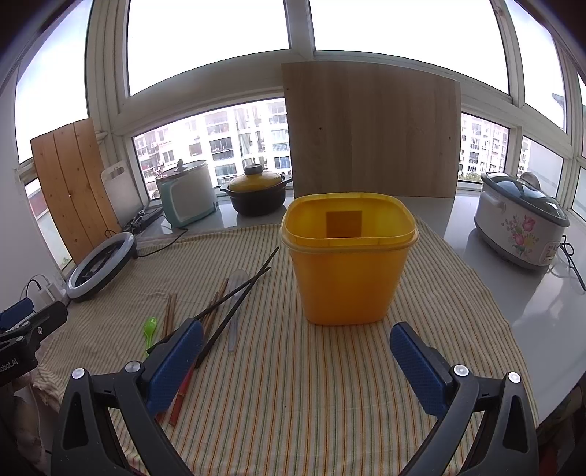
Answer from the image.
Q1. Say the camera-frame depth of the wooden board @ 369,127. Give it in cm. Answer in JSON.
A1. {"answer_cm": 53.3}

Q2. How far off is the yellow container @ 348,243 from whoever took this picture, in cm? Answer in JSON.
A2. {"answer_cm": 19.4}

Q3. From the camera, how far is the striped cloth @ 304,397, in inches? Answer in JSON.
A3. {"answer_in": 8.3}

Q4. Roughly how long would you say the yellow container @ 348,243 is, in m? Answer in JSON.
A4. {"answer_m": 0.172}

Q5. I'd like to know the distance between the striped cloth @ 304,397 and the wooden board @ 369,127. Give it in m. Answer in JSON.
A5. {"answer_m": 0.634}

